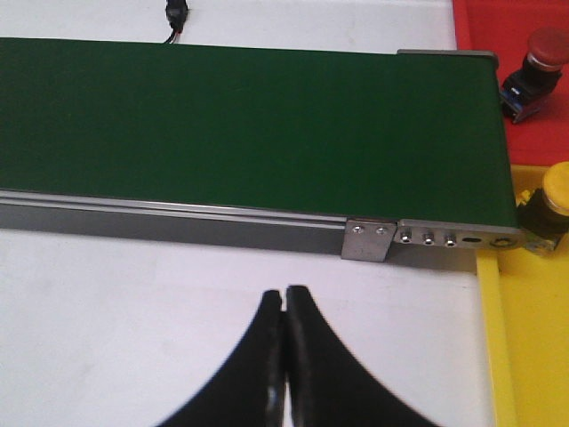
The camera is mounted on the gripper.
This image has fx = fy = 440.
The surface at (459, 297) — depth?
0.331 metres
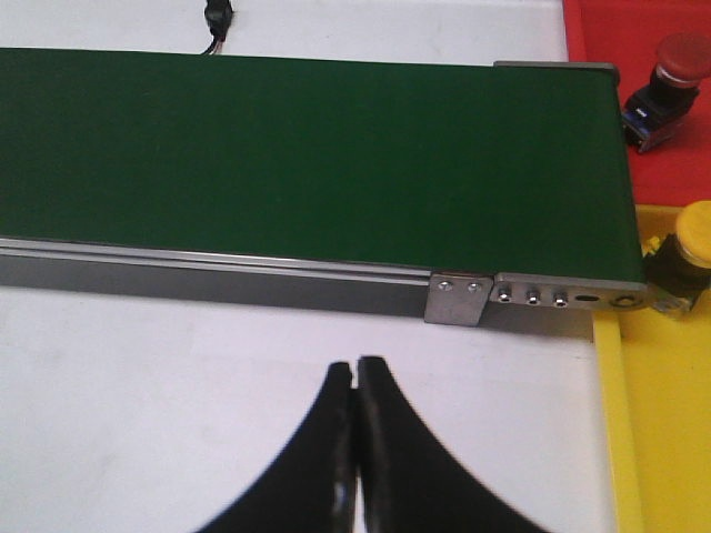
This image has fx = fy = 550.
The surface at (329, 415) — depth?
0.088 metres
